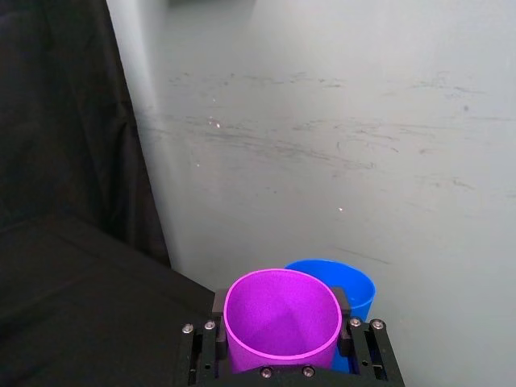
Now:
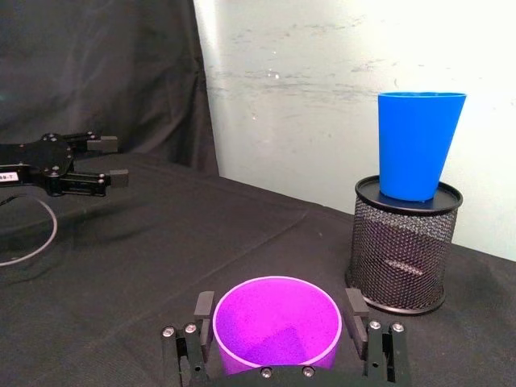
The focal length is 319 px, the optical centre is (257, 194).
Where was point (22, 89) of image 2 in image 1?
out of view
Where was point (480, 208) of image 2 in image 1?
[428, 280]
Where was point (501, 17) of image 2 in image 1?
[438, 93]
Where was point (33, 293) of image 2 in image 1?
out of view
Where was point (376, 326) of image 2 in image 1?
on the gripper
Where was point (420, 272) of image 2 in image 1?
out of view
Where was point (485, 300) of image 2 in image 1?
out of view
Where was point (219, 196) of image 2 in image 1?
[140, 297]
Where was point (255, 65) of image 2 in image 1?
[195, 111]
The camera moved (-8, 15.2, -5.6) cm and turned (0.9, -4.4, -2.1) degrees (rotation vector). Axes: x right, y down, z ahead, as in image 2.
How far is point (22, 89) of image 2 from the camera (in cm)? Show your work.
Same point in image 1: out of view, so can't triangulate
Estimated depth: about 67.9 cm
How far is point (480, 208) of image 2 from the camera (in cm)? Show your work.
Same point in image 1: (428, 280)
Lens distortion: small
With the camera's turn undone = (428, 280) rotated by (-0.9, 4.4, 2.1) degrees = (458, 296)
Shift in y = 296 - 208 = 88 px
Pixels from centre = 296 - 194 = 102 px
Depth = (focal length * move down - pixels from centre * move ahead) / shift = (319 * 15.2 - 102 * (-5.6)) / 88 = (4848.8 - (-571.2)) / 88 = 5420 / 88 = 61.6 cm
